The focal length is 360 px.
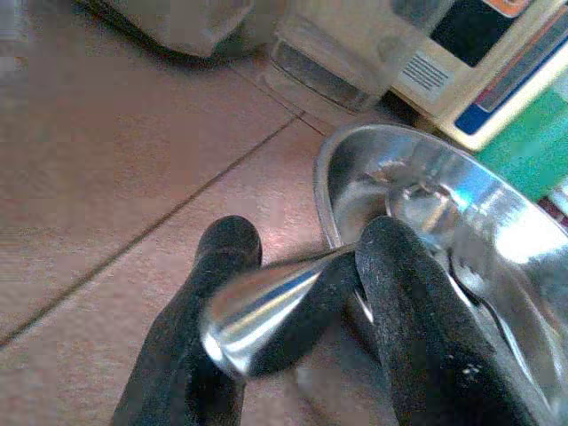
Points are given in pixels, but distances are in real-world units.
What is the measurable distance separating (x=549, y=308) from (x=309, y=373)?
0.493 ft

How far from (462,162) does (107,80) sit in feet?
0.635

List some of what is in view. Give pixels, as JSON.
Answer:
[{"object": "spoon handle", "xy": [267, 303]}]

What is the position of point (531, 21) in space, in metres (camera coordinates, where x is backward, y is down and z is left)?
(-0.219, -0.118, -0.151)

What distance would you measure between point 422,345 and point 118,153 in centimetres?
12.5

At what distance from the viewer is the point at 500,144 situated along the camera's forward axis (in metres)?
0.263

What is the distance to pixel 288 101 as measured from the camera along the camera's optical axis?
231 millimetres

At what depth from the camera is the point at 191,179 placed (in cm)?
14.5

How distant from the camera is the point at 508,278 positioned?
0.647 feet

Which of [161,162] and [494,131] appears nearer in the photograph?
[161,162]

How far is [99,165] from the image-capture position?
0.424 ft

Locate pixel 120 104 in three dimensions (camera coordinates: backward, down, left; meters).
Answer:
(-0.156, -0.047, 0.073)

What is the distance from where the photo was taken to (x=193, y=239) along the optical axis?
12.6 centimetres

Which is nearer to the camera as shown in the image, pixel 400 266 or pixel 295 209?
pixel 400 266

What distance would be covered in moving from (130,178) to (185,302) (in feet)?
0.256

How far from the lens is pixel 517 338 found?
0.172 m

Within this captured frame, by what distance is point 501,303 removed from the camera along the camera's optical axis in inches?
7.34

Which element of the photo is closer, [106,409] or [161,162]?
[106,409]
